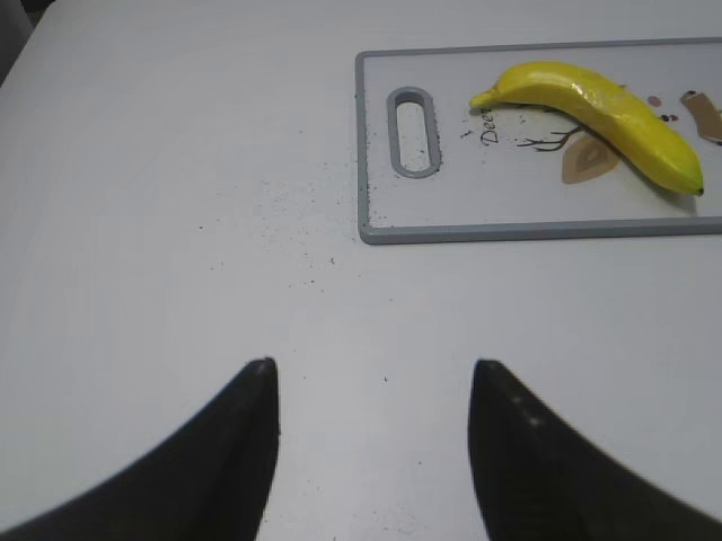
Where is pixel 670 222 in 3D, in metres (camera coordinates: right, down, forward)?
(0.219, -0.023, 0.399)

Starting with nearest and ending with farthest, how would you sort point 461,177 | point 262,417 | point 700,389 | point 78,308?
point 262,417, point 700,389, point 78,308, point 461,177

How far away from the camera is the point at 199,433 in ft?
0.283

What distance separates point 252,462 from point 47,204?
1.438ft

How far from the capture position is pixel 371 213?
1.393ft

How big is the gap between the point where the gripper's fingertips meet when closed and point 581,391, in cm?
25.5

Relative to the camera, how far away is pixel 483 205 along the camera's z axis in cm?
42.1

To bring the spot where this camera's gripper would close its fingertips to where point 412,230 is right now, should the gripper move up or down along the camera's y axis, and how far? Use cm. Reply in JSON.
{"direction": "up", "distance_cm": 5.0}

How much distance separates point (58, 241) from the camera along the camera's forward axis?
0.432m

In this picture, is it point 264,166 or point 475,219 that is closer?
point 475,219

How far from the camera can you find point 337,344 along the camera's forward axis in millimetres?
364

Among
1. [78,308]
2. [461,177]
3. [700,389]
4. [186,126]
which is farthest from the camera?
[186,126]

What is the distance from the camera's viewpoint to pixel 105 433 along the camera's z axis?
0.340 metres

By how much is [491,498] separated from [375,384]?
246 millimetres

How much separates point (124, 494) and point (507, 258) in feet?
1.156

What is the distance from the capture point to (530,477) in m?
0.083

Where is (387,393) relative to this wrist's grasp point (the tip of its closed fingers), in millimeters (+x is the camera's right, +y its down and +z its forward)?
(12, 54, 222)

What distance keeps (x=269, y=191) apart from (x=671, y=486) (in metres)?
0.336

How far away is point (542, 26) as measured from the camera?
1.818 ft

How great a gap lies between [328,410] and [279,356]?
1.98 inches

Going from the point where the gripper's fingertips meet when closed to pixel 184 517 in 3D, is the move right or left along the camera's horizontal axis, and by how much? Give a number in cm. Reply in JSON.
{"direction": "left", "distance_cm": 2.3}

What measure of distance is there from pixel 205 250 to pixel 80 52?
32.1 centimetres

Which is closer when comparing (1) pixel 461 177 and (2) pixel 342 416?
(2) pixel 342 416

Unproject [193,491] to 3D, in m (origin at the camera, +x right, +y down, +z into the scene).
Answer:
(-0.022, 0.030, 0.071)

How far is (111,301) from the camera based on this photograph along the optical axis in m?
0.396

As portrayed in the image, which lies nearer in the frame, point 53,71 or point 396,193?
point 396,193

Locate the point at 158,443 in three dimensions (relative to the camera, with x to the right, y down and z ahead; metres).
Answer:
(-0.123, 0.113, 0.333)
